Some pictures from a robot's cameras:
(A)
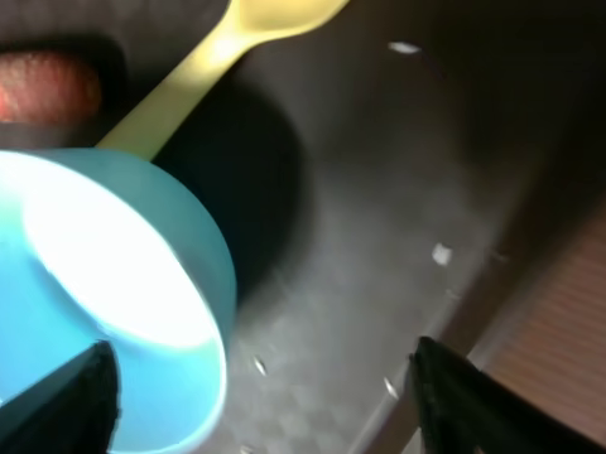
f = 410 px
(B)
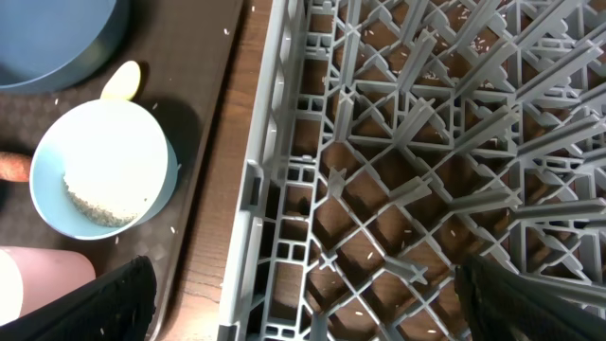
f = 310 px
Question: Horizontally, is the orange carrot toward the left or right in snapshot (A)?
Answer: Left

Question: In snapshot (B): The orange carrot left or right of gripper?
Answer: Left

